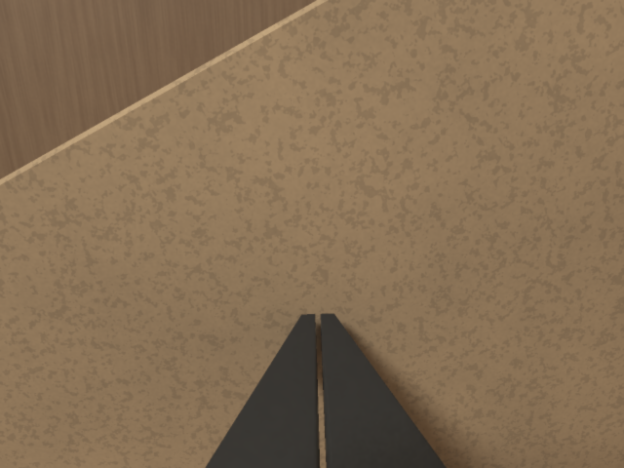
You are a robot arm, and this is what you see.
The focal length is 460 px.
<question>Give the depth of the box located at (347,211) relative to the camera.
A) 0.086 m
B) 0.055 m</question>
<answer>A)</answer>
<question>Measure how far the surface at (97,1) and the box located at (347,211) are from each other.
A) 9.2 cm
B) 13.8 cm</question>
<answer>A)</answer>
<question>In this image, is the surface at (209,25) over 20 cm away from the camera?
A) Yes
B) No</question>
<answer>B)</answer>
